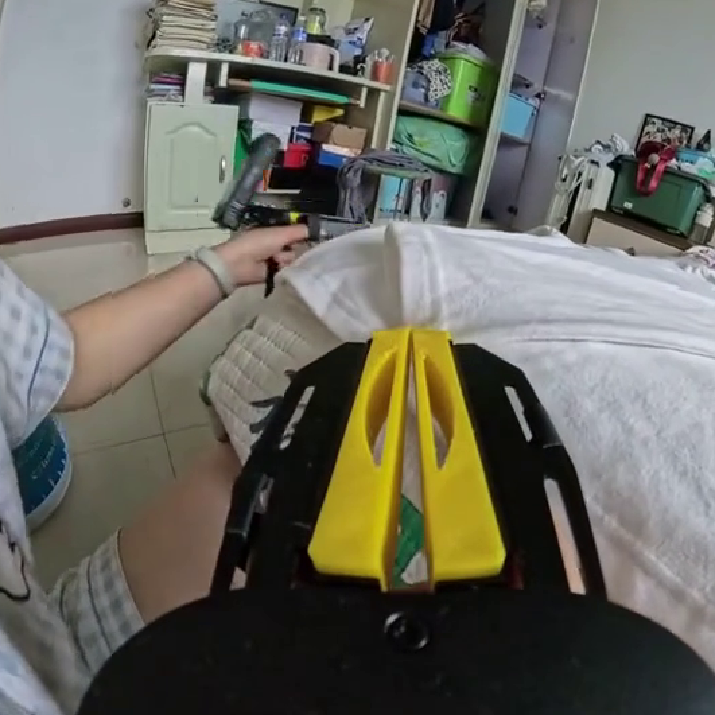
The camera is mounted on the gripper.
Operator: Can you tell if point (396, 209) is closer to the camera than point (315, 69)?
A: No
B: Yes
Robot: A
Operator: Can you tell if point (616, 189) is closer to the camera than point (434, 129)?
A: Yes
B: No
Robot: A
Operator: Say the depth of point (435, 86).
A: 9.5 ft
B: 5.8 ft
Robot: B
